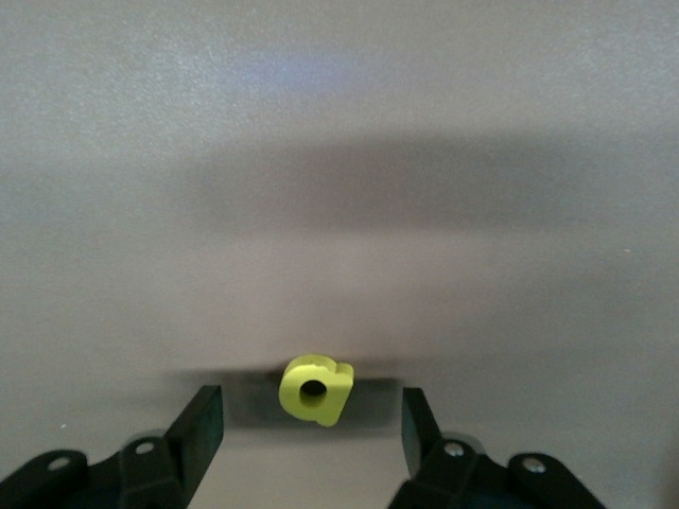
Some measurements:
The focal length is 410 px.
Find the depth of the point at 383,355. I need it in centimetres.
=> Estimated at 15.6 cm.
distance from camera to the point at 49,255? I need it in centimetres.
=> The depth is 14.6 cm.
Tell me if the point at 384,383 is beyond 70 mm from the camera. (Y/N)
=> Y
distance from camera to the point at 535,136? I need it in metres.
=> It's 0.133 m away.
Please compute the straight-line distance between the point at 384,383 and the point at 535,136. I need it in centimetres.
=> They're about 10.4 cm apart.
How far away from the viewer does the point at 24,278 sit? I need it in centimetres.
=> Roughly 14.8 cm from the viewpoint.
